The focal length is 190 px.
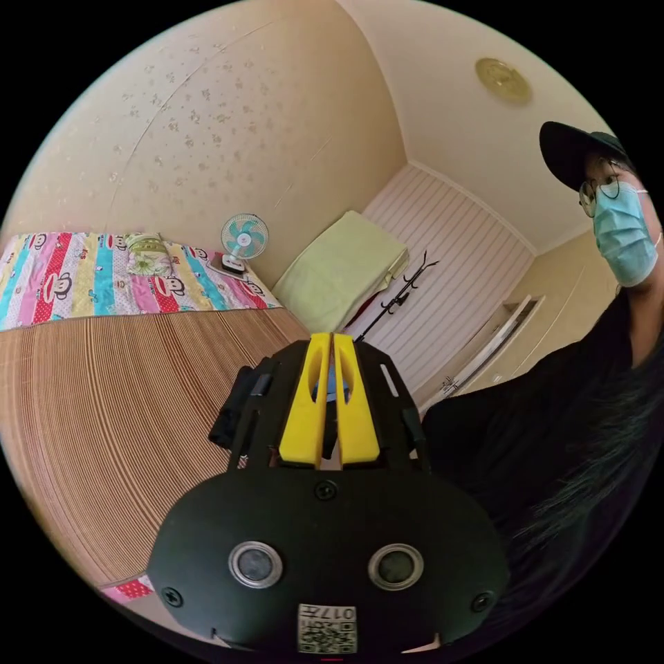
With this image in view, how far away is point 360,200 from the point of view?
6.806ft

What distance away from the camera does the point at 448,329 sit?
204.1 cm

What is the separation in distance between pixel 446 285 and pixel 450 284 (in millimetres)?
53

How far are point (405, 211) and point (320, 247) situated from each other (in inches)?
47.65

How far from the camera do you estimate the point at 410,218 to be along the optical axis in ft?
6.763

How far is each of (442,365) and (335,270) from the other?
1.669 meters

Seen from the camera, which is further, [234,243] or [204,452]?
[234,243]

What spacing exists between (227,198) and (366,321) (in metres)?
1.916

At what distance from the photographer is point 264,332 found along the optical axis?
1069 mm

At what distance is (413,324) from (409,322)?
5.6 cm

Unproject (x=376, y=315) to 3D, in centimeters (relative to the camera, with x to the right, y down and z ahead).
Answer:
(50.2, -29.6, 229.1)

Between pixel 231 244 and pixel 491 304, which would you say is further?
pixel 491 304

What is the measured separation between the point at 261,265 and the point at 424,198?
86.78 inches

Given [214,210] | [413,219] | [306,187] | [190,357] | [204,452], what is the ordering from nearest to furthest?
[204,452] < [190,357] < [214,210] < [306,187] < [413,219]

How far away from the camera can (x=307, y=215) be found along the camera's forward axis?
1.784 metres

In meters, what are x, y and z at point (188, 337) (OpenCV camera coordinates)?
(-0.615, -0.010, 0.678)

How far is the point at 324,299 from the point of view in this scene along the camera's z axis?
2.122 meters

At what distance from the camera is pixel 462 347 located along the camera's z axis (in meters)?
1.993

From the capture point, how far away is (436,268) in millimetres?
2020

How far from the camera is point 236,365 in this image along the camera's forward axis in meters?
0.764

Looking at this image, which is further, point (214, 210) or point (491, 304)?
point (491, 304)

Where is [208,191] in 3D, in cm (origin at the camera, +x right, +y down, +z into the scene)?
(-87.7, -103.3, 92.9)

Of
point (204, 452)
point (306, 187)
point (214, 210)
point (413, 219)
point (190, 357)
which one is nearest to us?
point (204, 452)
